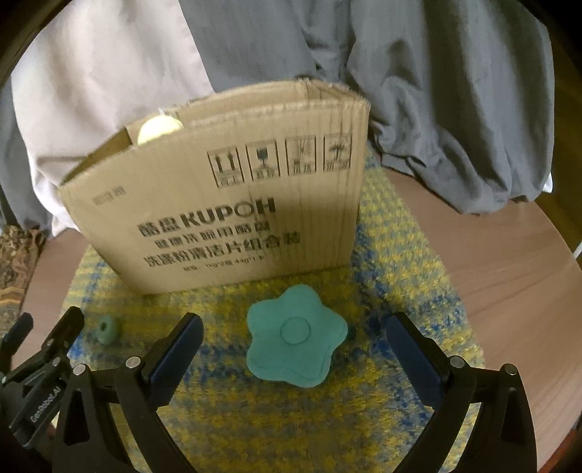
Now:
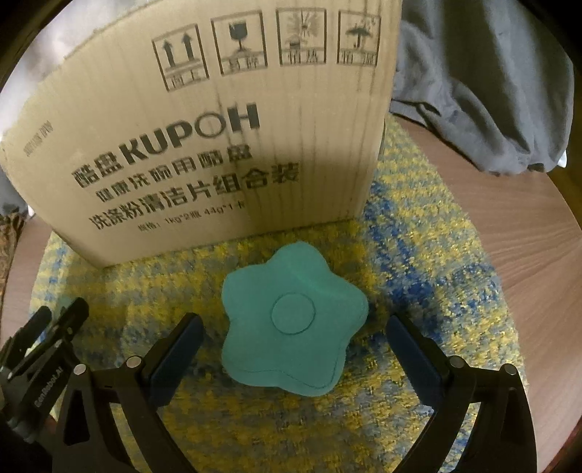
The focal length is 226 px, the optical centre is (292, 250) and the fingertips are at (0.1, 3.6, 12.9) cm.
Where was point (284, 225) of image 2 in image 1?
[291, 271]
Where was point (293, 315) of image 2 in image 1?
[295, 331]
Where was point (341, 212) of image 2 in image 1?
[332, 262]
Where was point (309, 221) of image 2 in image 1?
[309, 268]
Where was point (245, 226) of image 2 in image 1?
[263, 272]
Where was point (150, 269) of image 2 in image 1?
[187, 299]
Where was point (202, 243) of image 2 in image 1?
[230, 282]
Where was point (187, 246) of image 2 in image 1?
[218, 283]
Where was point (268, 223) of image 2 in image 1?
[280, 270]
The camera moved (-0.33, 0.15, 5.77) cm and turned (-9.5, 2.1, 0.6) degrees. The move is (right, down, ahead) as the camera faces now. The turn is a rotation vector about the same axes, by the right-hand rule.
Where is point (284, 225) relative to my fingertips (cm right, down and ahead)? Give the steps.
Same point in image 1: (291, 271)
Lens distortion: small
Corrected for the turn = (291, 271) rotated by (9.5, -2.1, -0.6) degrees = (283, 233)
Shift in y = 233 − 225 = 8 px, too small to triangulate
Depth by eye ≈ 14.6 cm
Right of the camera = (x − centre x) × depth / focal length = (284 − 292) × 14.6 / 226 = -0.5 cm
Down from the camera = (y − centre y) × depth / focal length = (225 − 250) × 14.6 / 226 = -1.6 cm
From the fingertips = (right, down, depth) − fingertips = (-0.5, -1.6, 14.6) − (0.1, 3.6, 12.9) = (-0.6, -5.2, 1.7) cm
If I closed now, would that point be between the fingertips? no
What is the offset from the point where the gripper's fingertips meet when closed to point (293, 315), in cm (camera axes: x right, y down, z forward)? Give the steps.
Same point in image 1: (295, 331)
Lens distortion: too large to triangulate
Depth by eye ≈ 10.2 cm
Right of the camera = (x − centre x) × depth / focal length = (293 − 292) × 10.2 / 226 = 0.0 cm
Down from the camera = (y − centre y) × depth / focal length = (315 − 250) × 10.2 / 226 = 2.9 cm
From the fingertips = (right, down, depth) − fingertips = (0.0, 2.9, 10.2) − (0.1, 3.6, 12.9) = (-0.1, -0.7, -2.7) cm
If I closed now, would that point be between the fingertips? maybe
